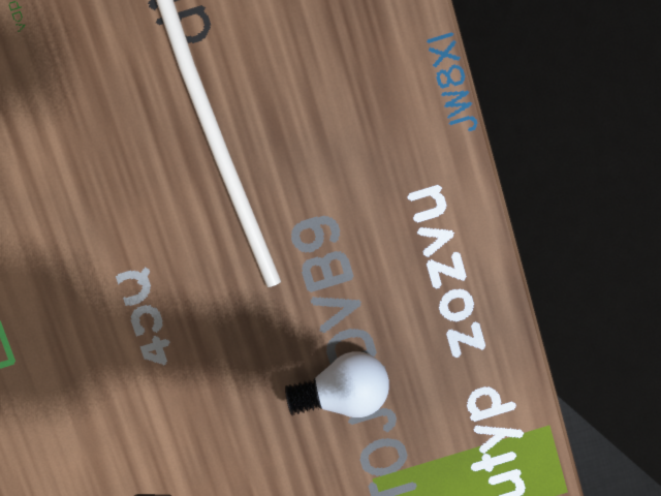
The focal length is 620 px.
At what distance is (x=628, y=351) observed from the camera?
753 mm

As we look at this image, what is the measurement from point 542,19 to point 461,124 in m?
0.558

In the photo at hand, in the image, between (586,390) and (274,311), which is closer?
(274,311)

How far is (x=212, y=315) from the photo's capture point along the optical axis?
0.241 m

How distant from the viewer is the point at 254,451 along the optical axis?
248 mm

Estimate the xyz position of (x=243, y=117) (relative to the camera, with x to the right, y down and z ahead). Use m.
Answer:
(-0.033, -0.049, 0.233)

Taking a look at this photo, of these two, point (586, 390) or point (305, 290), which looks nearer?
point (305, 290)

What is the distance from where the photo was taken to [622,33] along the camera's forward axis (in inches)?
22.13

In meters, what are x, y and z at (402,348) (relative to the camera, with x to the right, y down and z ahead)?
(0.028, 0.040, 0.245)

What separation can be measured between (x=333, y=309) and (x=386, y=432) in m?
0.055

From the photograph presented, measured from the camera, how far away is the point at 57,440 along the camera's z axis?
245 mm

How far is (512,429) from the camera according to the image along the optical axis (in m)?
0.250

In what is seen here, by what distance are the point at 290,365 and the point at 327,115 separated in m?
0.098

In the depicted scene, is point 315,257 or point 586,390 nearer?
point 315,257

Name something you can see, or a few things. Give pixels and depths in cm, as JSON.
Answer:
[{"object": "bulb", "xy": [343, 388], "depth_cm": 22.3}]

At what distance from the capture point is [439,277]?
0.242 meters

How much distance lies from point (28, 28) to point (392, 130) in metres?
0.140

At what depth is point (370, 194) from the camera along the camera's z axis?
0.781 feet
